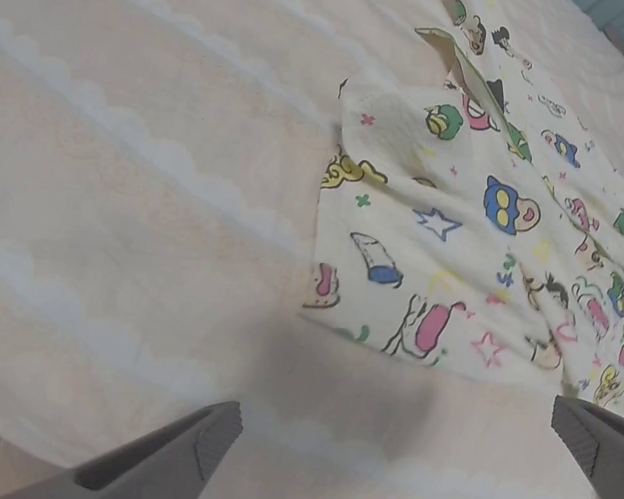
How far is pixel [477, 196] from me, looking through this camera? Roughly 206 millimeters.
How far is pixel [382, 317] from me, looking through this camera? Roughly 152 millimeters.
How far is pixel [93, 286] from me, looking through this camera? Roughly 125 millimeters.
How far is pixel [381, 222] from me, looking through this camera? Roughly 170 millimeters.
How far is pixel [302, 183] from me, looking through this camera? Roughly 168 millimeters.
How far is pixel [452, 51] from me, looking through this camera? Roughly 247 millimeters.
